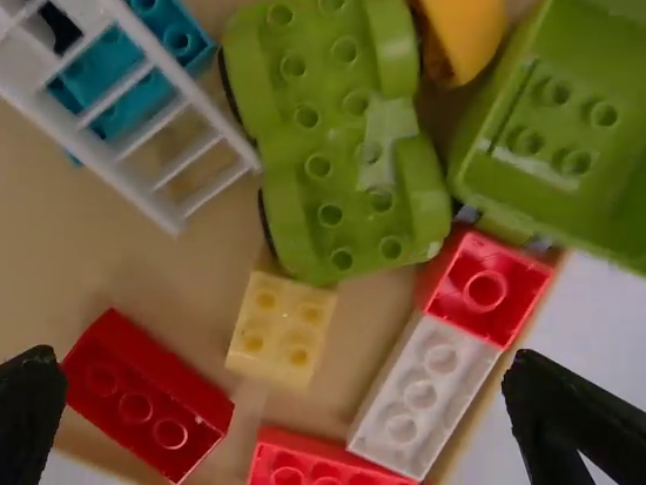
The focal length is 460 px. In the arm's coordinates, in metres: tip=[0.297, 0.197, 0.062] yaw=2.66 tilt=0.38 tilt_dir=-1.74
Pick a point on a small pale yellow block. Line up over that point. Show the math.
Small pale yellow block: at (282, 328)
Where the gripper would land: (305, 285)
Gap right in the image ≈ -0.009 m
Gap up in the image ≈ -0.016 m
Image right, in the arm's axes = (cos(yaw), sin(yaw)) = (cos(2.66), sin(2.66)) = (-0.886, 0.463)
Image up, in the arm's axes = (-sin(yaw), cos(yaw)) = (-0.463, -0.886)
Move = gap right * image right + gap up * image up = -0.009 * (-0.886, 0.463) + (-0.016) * (-0.463, -0.886) = (0.015, 0.010) m
Target = tip + move = (0.297, 0.197) + (0.015, 0.010) = (0.312, 0.207) m
Distance to move = sqrt(0.015^2 + 0.010^2) = 0.018 m
Lined up to begin with (within 0.02 m)? 0.018 < 0.02, so yes
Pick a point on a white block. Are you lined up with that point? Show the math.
White block: at (408, 397)
Where the gripper would land: (305, 285)
Gap right in the image ≈ 0.038 m
Gap up in the image ≈ -0.045 m
Image right, in the arm's axes = (cos(yaw), sin(yaw)) = (cos(2.66), sin(2.66)) = (-0.886, 0.463)
Image up, in the arm's axes = (-sin(yaw), cos(yaw)) = (-0.463, -0.886)
Move = gap right * image right + gap up * image up = 0.038 * (-0.886, 0.463) + (-0.045) * (-0.463, -0.886) = (-0.013, 0.057) m
Target = tip + move = (0.297, 0.197) + (-0.013, 0.057) = (0.284, 0.254) m
Distance to move = sqrt((-0.013)^2 + 0.057^2) = 0.058 m
Lined up (within 0.02 m)? 0.058 >= 0.02, so no
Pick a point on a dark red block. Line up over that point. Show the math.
Dark red block: at (147, 397)
Where the gripper would land: (305, 285)
Gap right in the image ≈ -0.060 m
Gap up in the image ≈ -0.044 m
Image right, in the arm's axes = (cos(yaw), sin(yaw)) = (cos(2.66), sin(2.66)) = (-0.886, 0.463)
Image up, in the arm's axes = (-sin(yaw), cos(yaw)) = (-0.463, -0.886)
Move = gap right * image right + gap up * image up = -0.060 * (-0.886, 0.463) + (-0.044) * (-0.463, -0.886) = (0.074, 0.011) m
Target = tip + move = (0.297, 0.197) + (0.074, 0.011) = (0.371, 0.208) m
Distance to move = sqrt(0.074^2 + 0.011^2) = 0.075 m
Lined up to begin with (within 0.02 m)? 0.075 >= 0.02, so no
